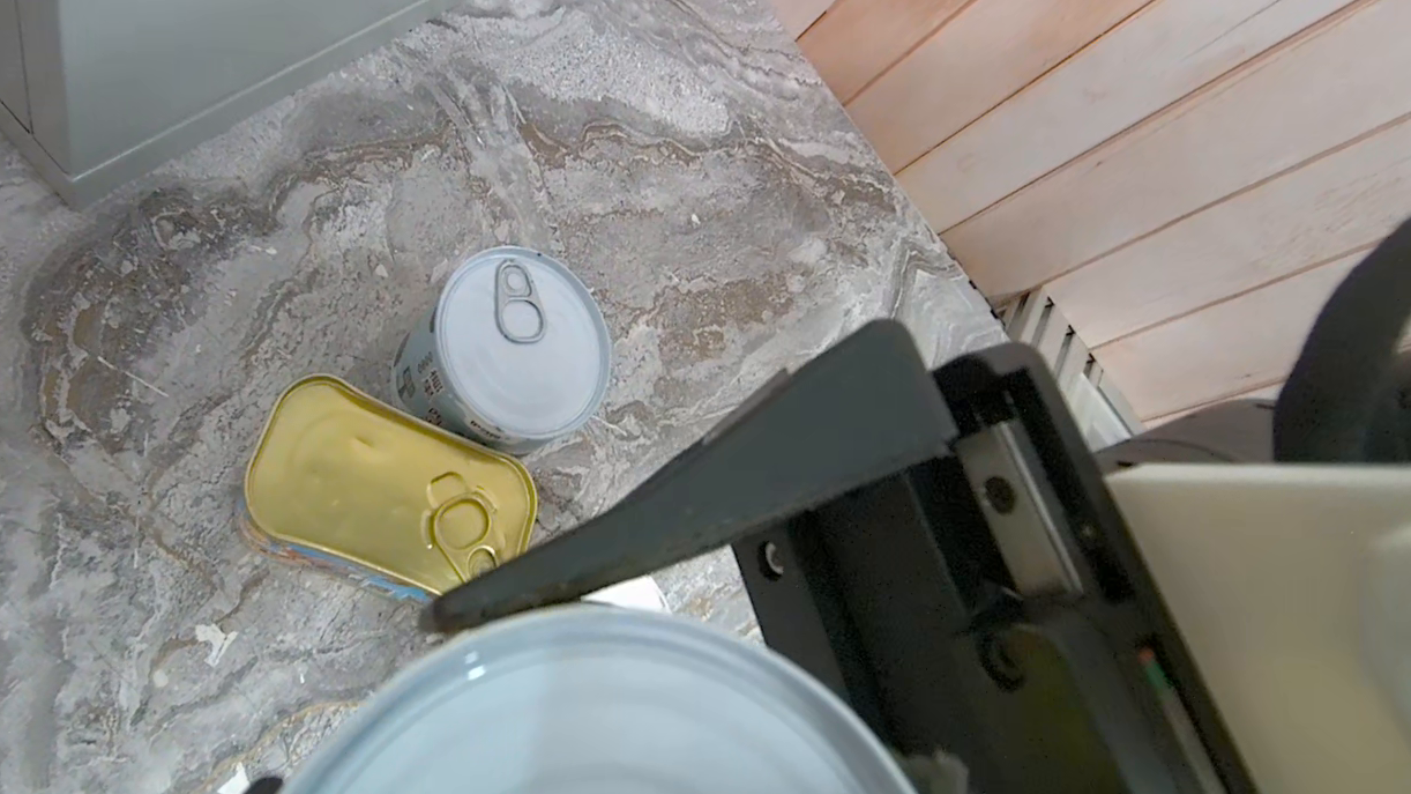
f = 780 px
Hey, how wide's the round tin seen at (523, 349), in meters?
0.077 meters.

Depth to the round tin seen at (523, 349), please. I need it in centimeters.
30.5 centimeters.

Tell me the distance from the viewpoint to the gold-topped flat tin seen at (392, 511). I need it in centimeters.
27.1 centimeters.

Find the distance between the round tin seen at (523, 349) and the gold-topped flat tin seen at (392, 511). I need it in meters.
0.076 meters.

